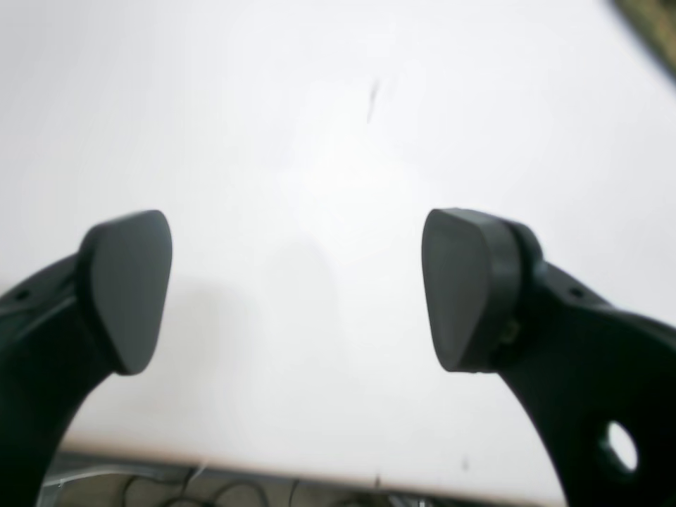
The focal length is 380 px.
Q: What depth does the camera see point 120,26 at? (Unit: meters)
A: Maybe 0.25 m.
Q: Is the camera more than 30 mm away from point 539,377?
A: Yes.
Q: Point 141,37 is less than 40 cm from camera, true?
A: Yes.
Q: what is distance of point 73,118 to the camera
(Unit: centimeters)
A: Point 73,118 sits about 22 cm away.
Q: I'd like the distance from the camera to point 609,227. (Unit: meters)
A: Depth: 0.20 m.
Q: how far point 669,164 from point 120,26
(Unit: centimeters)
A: About 34 cm, straight-line.
